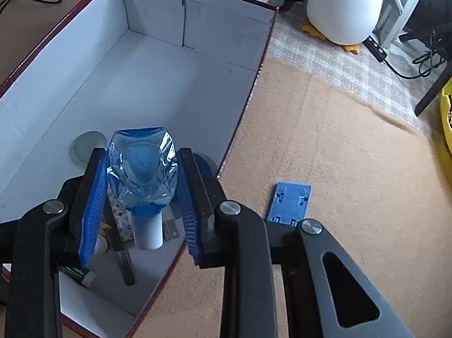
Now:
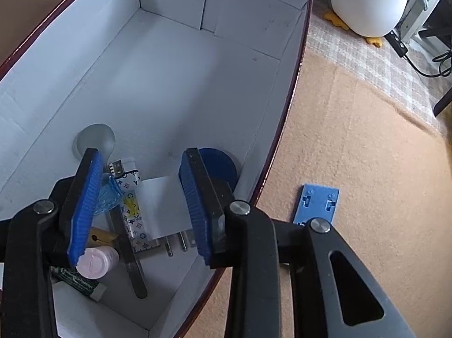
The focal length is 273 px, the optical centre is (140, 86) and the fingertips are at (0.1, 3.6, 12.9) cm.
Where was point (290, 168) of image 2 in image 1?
[264, 168]
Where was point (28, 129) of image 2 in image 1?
[28, 136]
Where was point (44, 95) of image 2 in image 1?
[43, 106]
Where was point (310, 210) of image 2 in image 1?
[284, 205]
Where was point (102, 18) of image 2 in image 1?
[93, 38]
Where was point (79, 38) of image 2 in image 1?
[73, 56]
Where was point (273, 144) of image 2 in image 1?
[229, 143]
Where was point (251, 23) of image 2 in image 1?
[225, 39]
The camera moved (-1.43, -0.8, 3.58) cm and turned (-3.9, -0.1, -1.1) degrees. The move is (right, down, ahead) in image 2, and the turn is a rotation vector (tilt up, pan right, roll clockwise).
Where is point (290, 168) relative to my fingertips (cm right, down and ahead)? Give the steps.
Match in image 1: (264, 168)
Lens distortion: too large to triangulate
Depth by eye ≈ 21.8 cm
Right of the camera ≈ 13.9 cm
Down from the camera ≈ 7.6 cm
From the fingertips = (right, down, depth) − fingertips = (13.9, 7.6, 21.8) − (0.1, 3.6, 12.9) = (13.8, 4.0, 8.9) cm
Would closing now pinch that exact spot? no
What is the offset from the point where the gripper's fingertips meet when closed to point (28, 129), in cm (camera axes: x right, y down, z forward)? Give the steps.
Match in image 1: (28, 136)
Lens distortion: small
With the camera's turn undone = (28, 136) rotated by (3.9, 0.1, 1.1) degrees = (29, 115)
Parallax in y = 115 − 129 = -14 px
Pixels from centre = 115 − 86 = 29 px
Depth = (focal length × move down − pixels from centre × move ahead) ÷ parallax = (273 × (-0.8) − 29 × 3.58) ÷ (-14) = (-218.4 − 103.82) ÷ (-14) = -322.22 ÷ (-14) = 23.0 cm
Right of the camera ≈ -10.2 cm
Down from the camera ≈ 3.9 cm
From the fingertips = (right, down, depth) − fingertips = (-10.2, 3.9, 23.0) − (0.1, 3.6, 12.9) = (-10.3, 0.3, 10.1) cm
Would closing now pinch that exact spot? no
